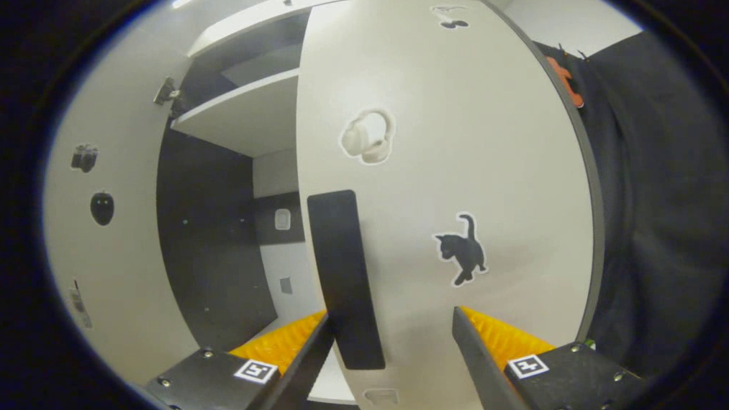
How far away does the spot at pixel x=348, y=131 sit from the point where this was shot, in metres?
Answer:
around 0.170 metres
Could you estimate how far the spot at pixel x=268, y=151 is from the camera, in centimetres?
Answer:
around 48.0 centimetres
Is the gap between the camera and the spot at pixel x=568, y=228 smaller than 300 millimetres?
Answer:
yep
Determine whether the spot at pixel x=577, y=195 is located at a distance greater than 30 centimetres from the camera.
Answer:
nope
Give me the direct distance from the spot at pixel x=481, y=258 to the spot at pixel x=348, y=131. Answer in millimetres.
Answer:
around 149 millimetres
